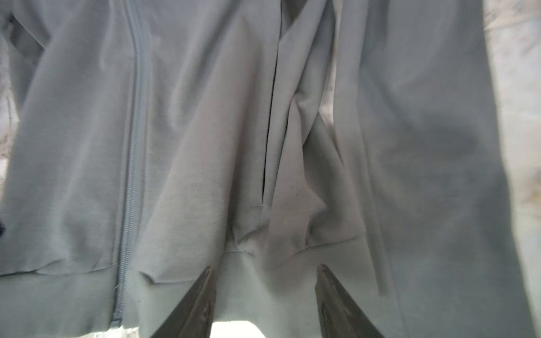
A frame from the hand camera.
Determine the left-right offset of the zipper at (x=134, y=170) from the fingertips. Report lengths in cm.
left: 11.1 cm
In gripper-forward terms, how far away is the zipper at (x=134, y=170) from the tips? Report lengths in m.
~0.083 m
